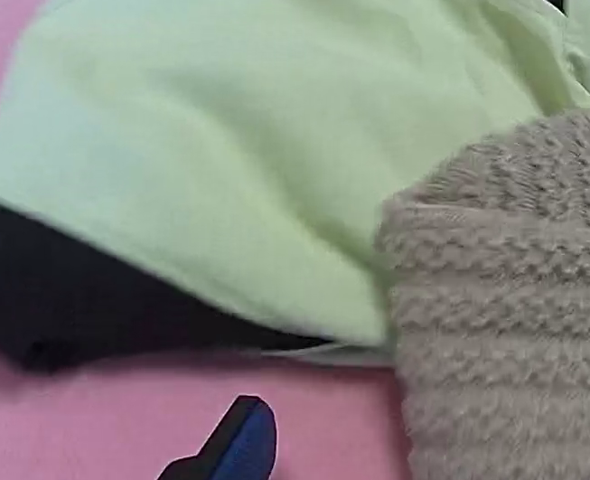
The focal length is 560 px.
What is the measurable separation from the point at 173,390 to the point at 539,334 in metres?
0.111

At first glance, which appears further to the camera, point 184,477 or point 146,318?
point 146,318

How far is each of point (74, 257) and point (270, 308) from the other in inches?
2.41

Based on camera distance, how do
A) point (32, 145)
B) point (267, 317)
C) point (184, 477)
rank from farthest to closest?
point (32, 145) > point (267, 317) > point (184, 477)

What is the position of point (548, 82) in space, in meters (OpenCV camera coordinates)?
(0.078, -0.051, 0.157)

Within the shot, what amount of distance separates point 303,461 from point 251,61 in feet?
0.412

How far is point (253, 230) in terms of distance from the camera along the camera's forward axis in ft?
0.497

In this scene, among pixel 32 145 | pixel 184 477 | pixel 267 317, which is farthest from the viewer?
pixel 32 145

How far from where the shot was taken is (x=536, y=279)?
116 mm

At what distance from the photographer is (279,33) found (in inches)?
7.29

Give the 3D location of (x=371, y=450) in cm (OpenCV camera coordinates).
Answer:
(1.9, 5.8, 14.5)

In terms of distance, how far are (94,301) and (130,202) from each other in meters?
0.030

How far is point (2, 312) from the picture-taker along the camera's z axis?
155mm

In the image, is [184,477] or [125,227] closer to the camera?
[184,477]

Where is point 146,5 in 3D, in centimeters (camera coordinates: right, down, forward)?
(-6.2, -8.9, 19.9)

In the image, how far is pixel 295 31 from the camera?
0.607 ft

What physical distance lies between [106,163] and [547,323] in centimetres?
13.2

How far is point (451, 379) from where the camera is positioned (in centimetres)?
11.3

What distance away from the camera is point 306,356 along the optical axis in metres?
0.159

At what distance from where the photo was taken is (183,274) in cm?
14.9

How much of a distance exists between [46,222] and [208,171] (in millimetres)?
53

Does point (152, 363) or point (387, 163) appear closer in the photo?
point (387, 163)

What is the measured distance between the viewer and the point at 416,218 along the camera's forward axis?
0.402 ft
